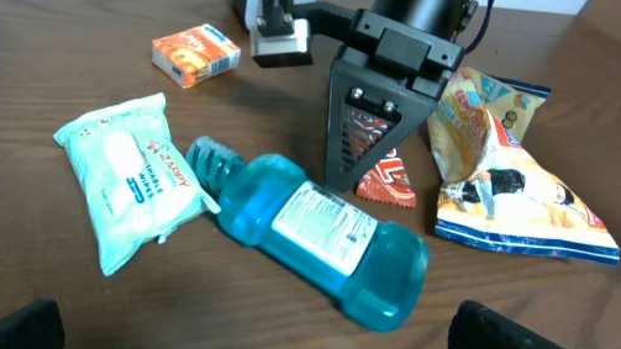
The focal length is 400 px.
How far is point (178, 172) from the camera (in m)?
0.26
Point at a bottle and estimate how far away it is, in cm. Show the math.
Location: (358, 255)
Endpoints: (187, 154), (416, 297)
Size in pixels = √((416 − 187)² + (297 − 154)²) = 270 px
Real size ≈ 17.8 cm
Depth = focal length × real size / size in pixels = 400 × 17.8 / 270 = 26.4 cm
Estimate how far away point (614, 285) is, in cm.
32.6
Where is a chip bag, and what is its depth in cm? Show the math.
Location: (510, 210)
Endpoints: (458, 241), (540, 166)
Size in pixels = √((540 − 458)² + (241 − 166)²) = 111 px
Real size ≈ 8.8 cm
Depth = focal length × real size / size in pixels = 400 × 8.8 / 111 = 31.7 cm
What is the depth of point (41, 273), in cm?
23.3
